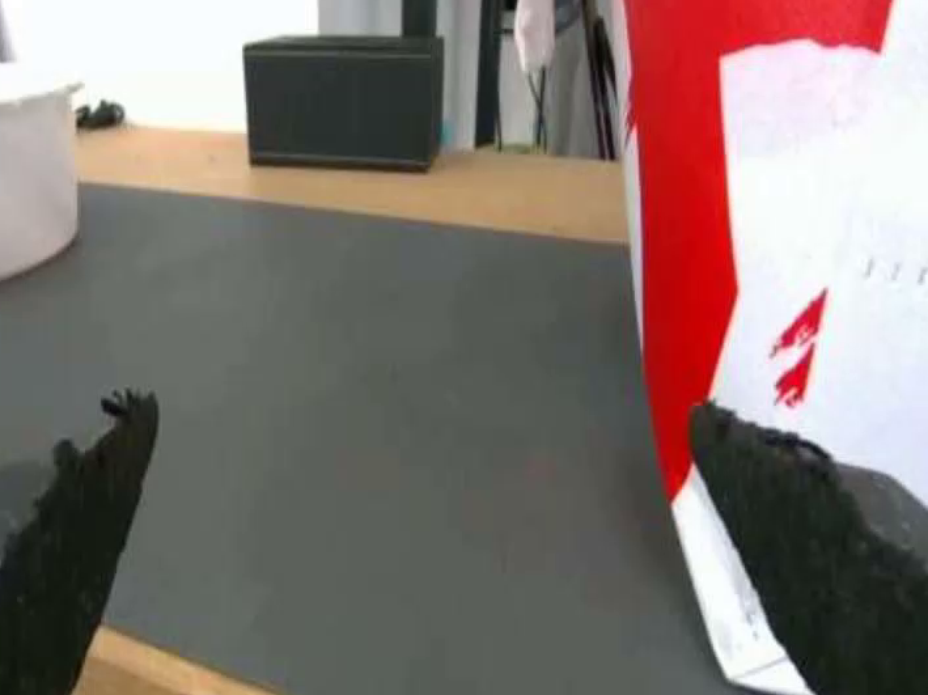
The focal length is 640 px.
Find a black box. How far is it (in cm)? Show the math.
Pixel: (330, 100)
Opposite edges: (248, 104), (441, 104)
Apparent size = 441 − 248 = 193 px
Real size ≈ 20.9 cm
Depth = focal length × real size / apparent size = 640 × 20.9 / 193 = 69.3 cm
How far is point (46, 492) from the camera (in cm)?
9.4
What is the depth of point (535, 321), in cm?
43.0
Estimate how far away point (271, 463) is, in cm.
31.3
